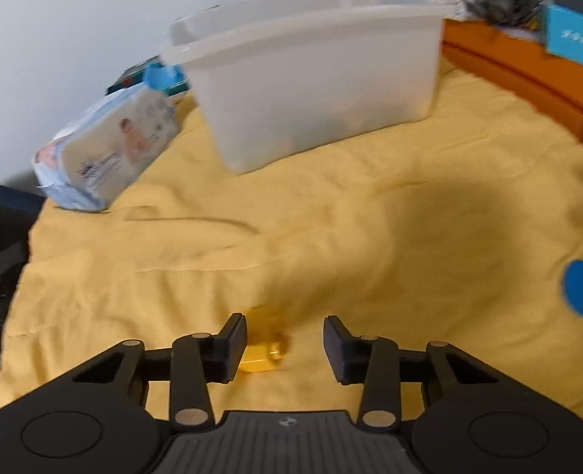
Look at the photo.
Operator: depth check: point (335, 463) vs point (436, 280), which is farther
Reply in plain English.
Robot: I think point (436, 280).
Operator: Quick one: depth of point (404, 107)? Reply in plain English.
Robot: Estimated at 11.8 inches.
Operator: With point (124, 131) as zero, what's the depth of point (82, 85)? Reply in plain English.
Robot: It's 11.3 inches farther away.
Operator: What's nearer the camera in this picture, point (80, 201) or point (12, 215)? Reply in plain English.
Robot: Point (80, 201) is the nearer one.
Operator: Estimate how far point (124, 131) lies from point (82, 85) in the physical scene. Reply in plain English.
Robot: 19.8 inches
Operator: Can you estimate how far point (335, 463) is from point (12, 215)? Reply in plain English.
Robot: 31.4 inches or so.
